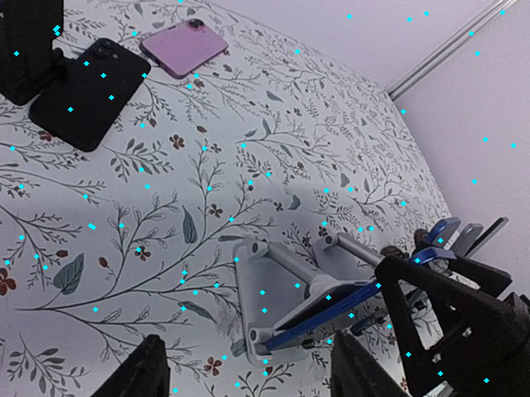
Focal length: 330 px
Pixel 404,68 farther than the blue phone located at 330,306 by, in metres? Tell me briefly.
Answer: 0.62 meters more distance.
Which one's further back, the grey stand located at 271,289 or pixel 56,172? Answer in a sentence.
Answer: The grey stand located at 271,289 is further.
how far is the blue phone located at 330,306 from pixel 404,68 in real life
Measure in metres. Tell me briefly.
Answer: Looks like 0.84 meters.
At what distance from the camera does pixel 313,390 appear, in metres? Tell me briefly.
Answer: 0.28 meters.
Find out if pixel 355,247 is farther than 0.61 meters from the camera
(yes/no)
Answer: No
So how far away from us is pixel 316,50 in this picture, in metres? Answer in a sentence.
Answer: It's roughly 0.70 meters from the lens.
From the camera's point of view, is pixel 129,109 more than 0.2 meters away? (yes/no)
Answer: Yes
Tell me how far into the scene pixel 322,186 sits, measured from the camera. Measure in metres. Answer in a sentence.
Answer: I'd estimate 0.44 meters.
